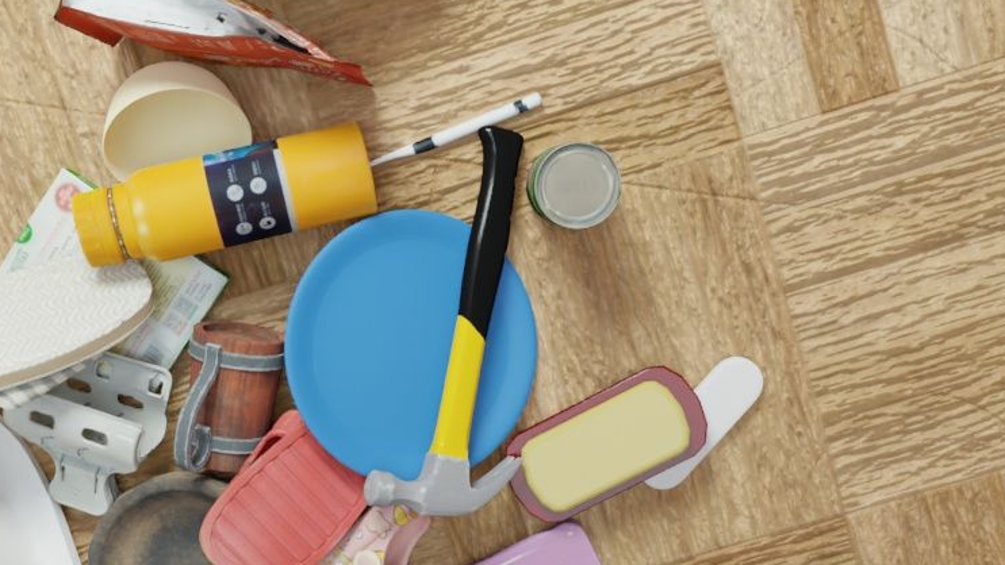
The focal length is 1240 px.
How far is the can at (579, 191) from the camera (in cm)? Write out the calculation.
Edges: (526, 186), (621, 186)
Physical size across the view ≈ 7.5 cm
Apparent size = 621 - 526 = 95 px
Distance = focal length × physical size / apparent size = 1240 × 7.5 / 95 = 97.9 cm
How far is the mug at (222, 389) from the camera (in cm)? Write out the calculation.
Edges: (242, 323), (220, 476)
Physical size across the view ≈ 12.8 cm
Apparent size = √((242 - 220)² + (476 - 323)²) = 155 px
Distance = focal length × physical size / apparent size = 1240 × 12.8 / 155 = 102.4 cm
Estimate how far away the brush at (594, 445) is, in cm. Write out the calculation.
Edges: (514, 491), (699, 397)
Physical size across the view ≈ 17.3 cm
Apparent size = √((699 - 514)² + (491 - 397)²) = 208 px
Distance = focal length × physical size / apparent size = 1240 × 17.3 / 208 = 103.1 cm
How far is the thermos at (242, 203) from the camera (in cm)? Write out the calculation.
Edges: (77, 233), (371, 166)
Physical size across the view ≈ 24.2 cm
Apparent size = √((371 - 77)² + (233 - 166)²) = 302 px
Distance = focal length × physical size / apparent size = 1240 × 24.2 / 302 = 99.4 cm
